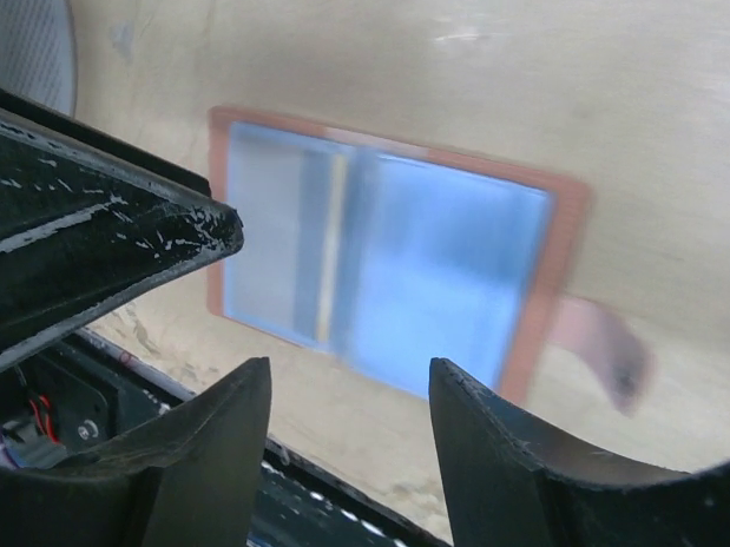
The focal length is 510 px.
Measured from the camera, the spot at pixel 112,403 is 32 centimetres away.
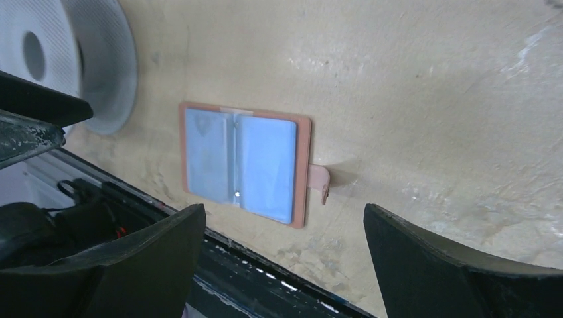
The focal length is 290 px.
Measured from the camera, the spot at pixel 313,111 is 24 centimetres away.
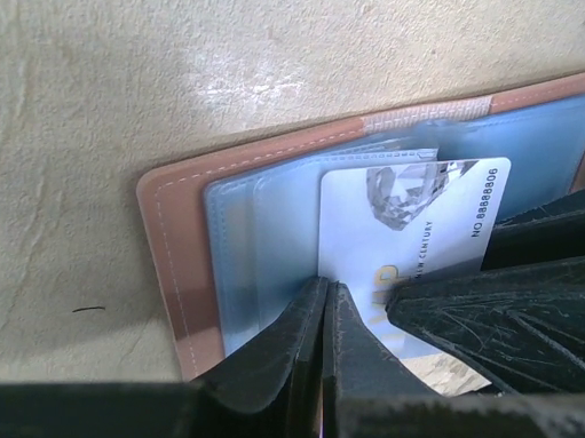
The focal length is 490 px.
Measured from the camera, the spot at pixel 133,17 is 9 centimetres away.
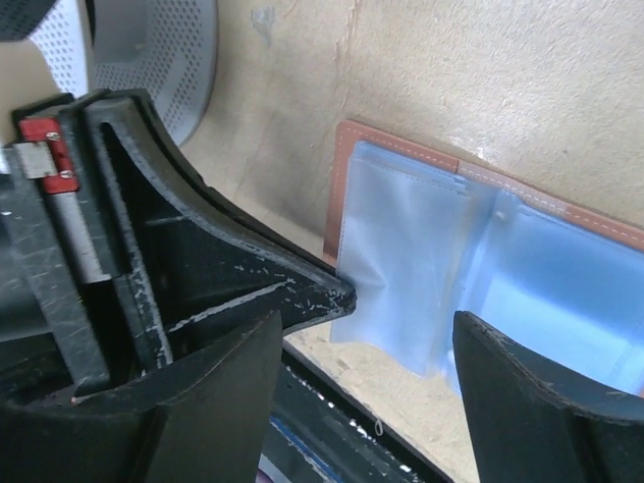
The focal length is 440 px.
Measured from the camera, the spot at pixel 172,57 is 26 centimetres away.
